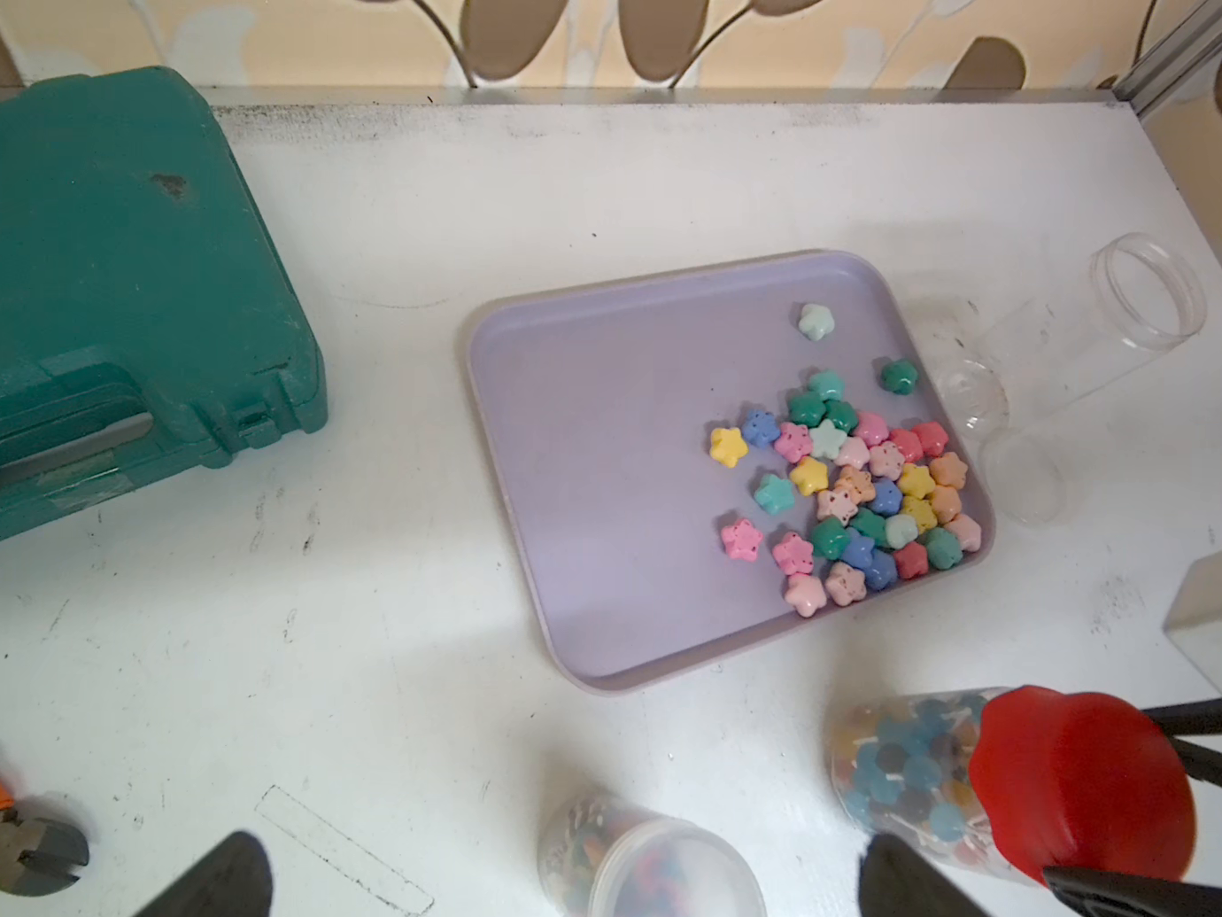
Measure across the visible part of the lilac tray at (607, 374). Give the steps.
Actual span ≈ 22.3 cm
Opposite edges: (669, 275), (777, 634)
Span in pixels = √((777 - 669)² + (634 - 275)²) = 375 px
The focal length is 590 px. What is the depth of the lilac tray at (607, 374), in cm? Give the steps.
Depth = focal length · actual span / span in pixels = 590 · 22.3 / 375 = 35.1 cm
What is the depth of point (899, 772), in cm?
26.7
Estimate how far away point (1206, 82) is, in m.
0.565
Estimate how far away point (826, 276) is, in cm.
42.6
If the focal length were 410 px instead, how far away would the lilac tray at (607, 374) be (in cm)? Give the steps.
Depth = focal length · actual span / span in pixels = 410 · 22.3 / 375 = 24.4 cm
